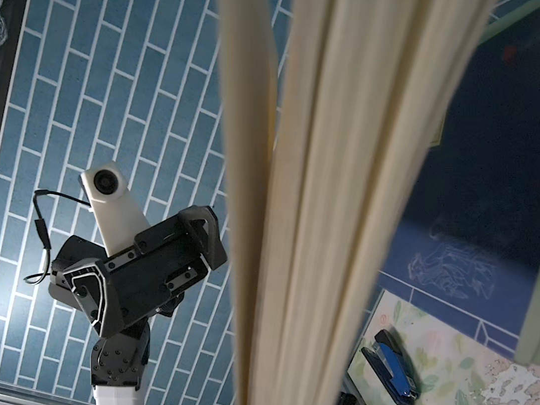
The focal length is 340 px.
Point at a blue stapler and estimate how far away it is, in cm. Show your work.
Location: (384, 358)
Opposite edges: (374, 340), (414, 401)
Size in pixels = √((414 − 374)² + (401 − 340)²) = 73 px
Real size ≈ 12.9 cm
Distance = focal length × real size / size in pixels = 340 × 12.9 / 73 = 60.1 cm
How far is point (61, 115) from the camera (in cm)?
63.3
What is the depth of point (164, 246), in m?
0.33
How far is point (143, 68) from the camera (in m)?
0.63
